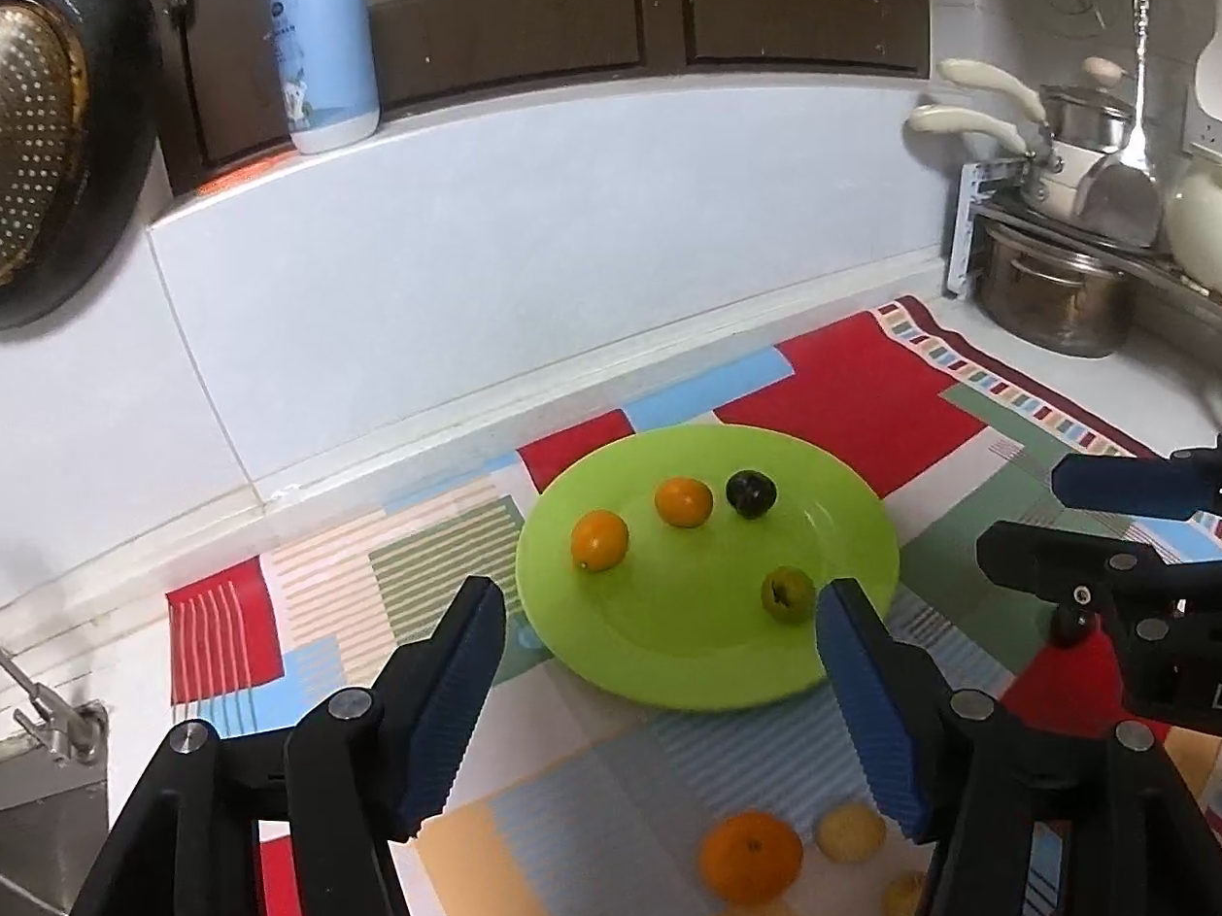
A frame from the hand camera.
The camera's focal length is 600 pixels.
Question: Edge to edge, how wide is the green plate? Measure in millimeters. Answer in JSON.
Answer: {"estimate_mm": 213}

Question: How far is the dark round fruit at pixel (x=751, y=492) from where the picture was taken? Measure in millimeters. Answer in JSON.
Answer: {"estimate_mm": 356}

Question: Estimate the real-world distance between the green plate at pixel (x=675, y=627) and the large orange at pixel (x=751, y=856). Measure in millimeters. Answer in JSON.
Answer: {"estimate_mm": 138}

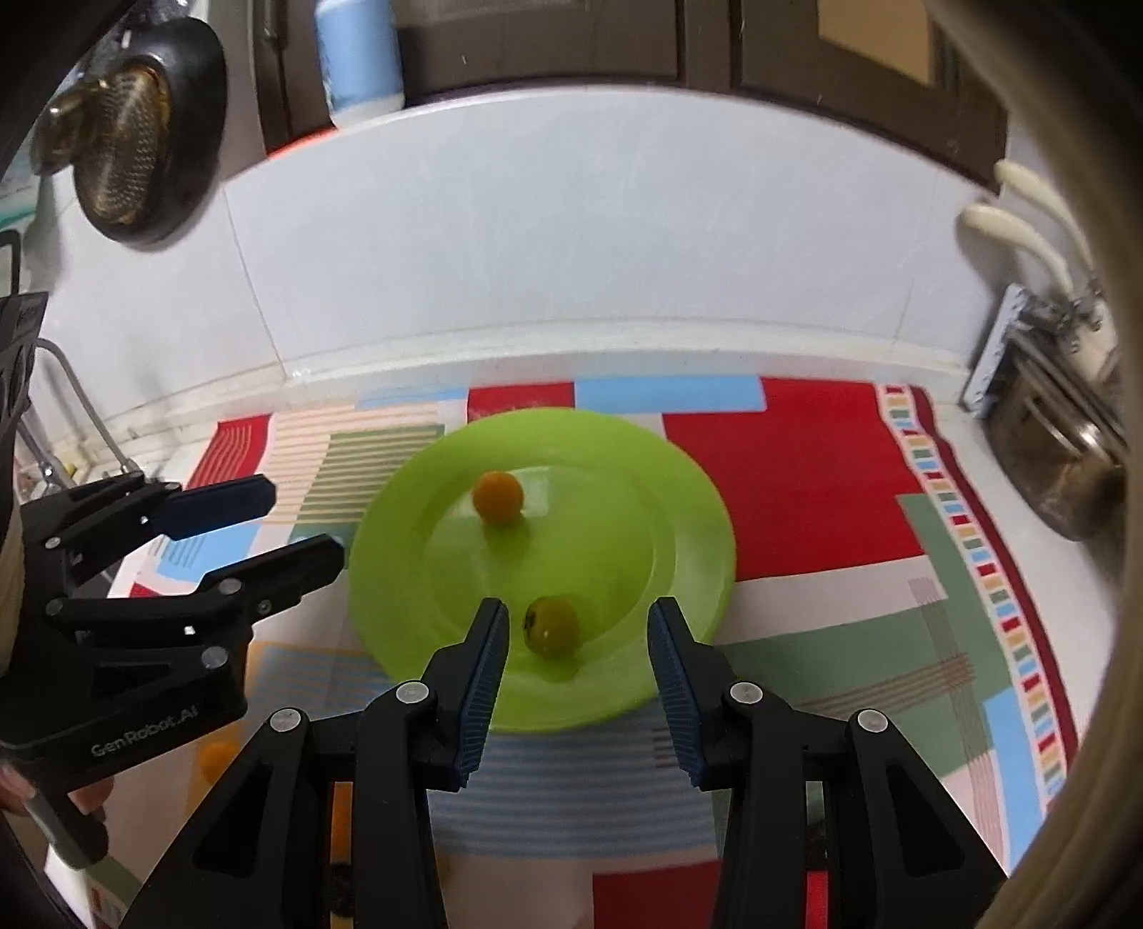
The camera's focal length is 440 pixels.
Question: Edge to edge, how wide is the small orange fruit at pixel (x=498, y=494)? Measure in millimeters. Answer in JSON.
Answer: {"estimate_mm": 30}

Question: How far is the green plate from where the picture was taken? Measure in millimeters. Answer in JSON.
Answer: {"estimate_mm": 258}

Question: Estimate the real-world distance between the patchwork multicolour cloth at pixel (x=879, y=588) and the green plate at pixel (x=625, y=524). Measure in millimeters. Answer in JSON.
Answer: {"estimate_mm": 168}

